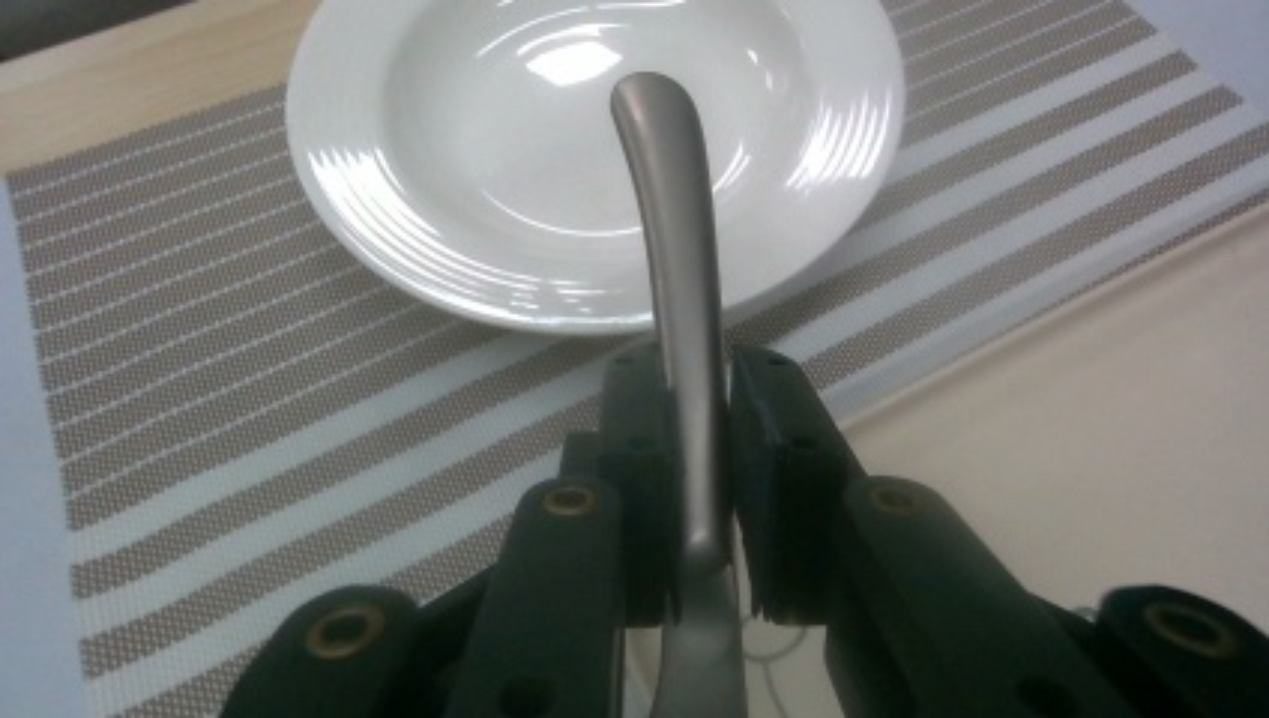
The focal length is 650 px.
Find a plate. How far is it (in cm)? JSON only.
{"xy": [453, 180], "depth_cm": 23.3}
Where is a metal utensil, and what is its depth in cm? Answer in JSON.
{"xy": [674, 285], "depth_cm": 10.6}
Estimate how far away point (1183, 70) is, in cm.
26.5
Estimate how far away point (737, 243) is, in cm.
20.0
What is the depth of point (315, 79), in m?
0.22
